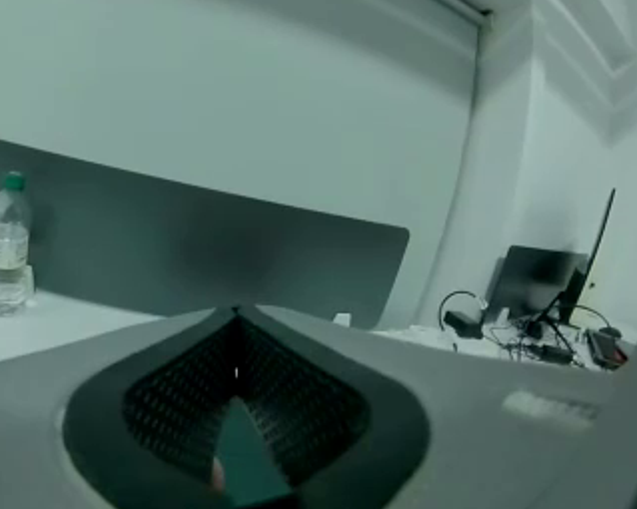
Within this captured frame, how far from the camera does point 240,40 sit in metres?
0.598

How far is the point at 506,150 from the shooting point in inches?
35.68

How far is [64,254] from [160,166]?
329 mm

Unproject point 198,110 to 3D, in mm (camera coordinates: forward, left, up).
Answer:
(621, 281, 338)

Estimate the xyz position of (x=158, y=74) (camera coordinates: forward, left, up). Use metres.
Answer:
(0.548, 0.367, 0.411)

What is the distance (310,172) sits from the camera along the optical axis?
80.4cm

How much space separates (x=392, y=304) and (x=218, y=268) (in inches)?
29.30

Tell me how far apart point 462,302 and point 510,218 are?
0.296m

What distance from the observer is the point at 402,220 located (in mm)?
998

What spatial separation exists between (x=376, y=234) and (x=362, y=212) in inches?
12.17

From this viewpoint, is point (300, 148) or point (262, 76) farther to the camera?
point (300, 148)

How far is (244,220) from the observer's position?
496mm

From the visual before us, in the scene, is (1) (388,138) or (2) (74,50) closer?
(2) (74,50)

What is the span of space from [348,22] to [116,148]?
0.727m

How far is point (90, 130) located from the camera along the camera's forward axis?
1.735 feet

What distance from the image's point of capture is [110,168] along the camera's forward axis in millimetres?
371

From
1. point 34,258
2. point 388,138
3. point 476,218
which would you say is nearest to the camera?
point 34,258

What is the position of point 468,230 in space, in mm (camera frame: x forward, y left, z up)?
(1024, -506, 61)

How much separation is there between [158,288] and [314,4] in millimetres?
804

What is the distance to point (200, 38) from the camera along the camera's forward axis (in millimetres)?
556

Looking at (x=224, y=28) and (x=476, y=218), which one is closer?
(x=224, y=28)

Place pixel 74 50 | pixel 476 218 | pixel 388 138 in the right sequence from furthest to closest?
pixel 476 218 → pixel 388 138 → pixel 74 50

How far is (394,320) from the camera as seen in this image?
1.139 m
